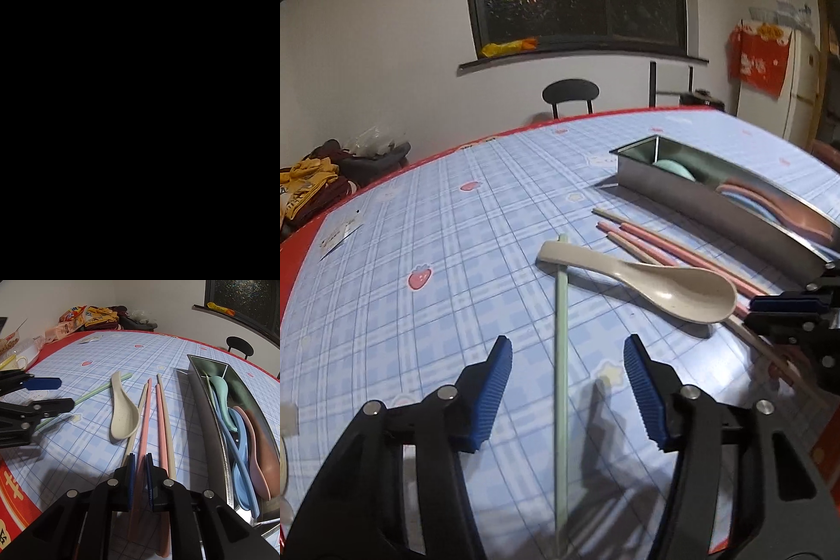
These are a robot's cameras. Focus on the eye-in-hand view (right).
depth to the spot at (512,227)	0.24 m.
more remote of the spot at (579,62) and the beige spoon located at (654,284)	The spot at (579,62).
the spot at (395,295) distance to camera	0.20 m.
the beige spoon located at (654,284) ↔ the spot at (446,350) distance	0.15 m.
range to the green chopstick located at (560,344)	0.16 m.
